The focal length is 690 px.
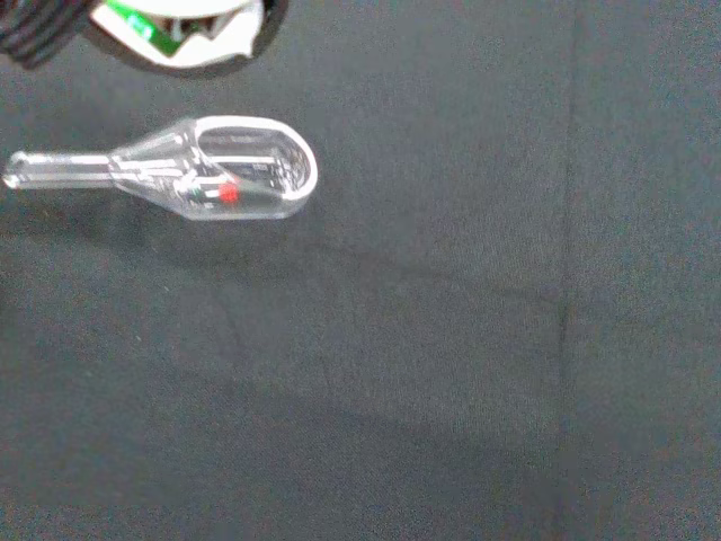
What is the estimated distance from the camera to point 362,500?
22.6 centimetres

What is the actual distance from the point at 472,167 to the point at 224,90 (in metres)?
0.108

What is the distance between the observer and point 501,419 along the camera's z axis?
248 mm

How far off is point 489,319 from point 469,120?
0.094m

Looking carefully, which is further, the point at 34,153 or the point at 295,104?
the point at 295,104

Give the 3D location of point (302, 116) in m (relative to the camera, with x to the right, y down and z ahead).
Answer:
(-0.025, -0.064, 0.285)

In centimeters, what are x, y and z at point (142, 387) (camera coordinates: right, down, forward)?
(-7.2, 3.8, 22.6)

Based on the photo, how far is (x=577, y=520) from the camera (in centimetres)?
23.9

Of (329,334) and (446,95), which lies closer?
(329,334)

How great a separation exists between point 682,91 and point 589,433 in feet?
0.611

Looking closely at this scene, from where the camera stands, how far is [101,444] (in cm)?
21.6

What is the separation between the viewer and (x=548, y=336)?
0.876 feet

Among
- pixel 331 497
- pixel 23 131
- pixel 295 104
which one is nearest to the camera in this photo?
pixel 331 497

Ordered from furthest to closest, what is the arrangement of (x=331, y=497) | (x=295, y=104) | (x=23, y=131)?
(x=295, y=104) → (x=23, y=131) → (x=331, y=497)

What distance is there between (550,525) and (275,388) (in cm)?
10.5

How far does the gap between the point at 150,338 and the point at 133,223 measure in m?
0.044

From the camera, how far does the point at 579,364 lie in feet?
0.868

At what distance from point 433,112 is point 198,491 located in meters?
0.182

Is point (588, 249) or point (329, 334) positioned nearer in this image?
point (329, 334)

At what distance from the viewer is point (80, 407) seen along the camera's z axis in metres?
0.219

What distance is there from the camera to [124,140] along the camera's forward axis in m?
0.262

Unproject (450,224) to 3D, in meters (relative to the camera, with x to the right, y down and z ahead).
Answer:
(0.035, -0.019, 0.279)

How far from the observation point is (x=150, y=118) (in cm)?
26.8
